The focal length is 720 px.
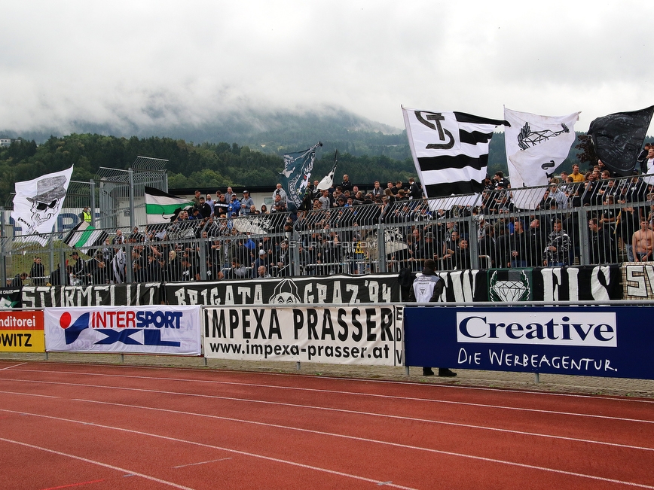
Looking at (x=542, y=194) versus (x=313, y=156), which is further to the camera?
(x=313, y=156)

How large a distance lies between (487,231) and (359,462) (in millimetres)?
8207

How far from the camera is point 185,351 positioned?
53.3ft

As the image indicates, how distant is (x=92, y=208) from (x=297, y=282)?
14994mm

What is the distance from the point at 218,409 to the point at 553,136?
8.15 meters

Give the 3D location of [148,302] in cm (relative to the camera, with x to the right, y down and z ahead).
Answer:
(-512, 166, 2051)

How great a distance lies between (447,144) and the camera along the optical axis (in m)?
13.8

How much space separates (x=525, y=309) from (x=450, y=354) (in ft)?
5.40

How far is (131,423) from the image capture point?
10.1 meters

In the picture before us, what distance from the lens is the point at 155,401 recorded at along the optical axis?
11998 mm

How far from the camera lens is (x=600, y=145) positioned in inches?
517

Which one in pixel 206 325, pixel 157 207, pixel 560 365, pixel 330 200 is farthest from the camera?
pixel 157 207

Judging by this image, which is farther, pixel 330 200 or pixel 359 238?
pixel 330 200

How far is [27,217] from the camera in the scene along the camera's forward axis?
869 inches

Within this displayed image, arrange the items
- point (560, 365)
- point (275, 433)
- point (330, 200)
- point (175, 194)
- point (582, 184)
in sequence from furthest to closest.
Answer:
point (175, 194), point (330, 200), point (582, 184), point (560, 365), point (275, 433)

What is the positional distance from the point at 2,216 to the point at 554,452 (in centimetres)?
2406

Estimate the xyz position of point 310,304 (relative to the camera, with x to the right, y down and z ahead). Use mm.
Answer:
(-320, 1176, 14165)

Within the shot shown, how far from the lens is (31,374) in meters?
16.7

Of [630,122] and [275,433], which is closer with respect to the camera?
[275,433]

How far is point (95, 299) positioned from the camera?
21812mm

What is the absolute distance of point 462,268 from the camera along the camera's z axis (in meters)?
15.1

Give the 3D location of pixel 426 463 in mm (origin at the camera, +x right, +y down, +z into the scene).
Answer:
(1003, 2212, 7256)

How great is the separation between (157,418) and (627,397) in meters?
6.80
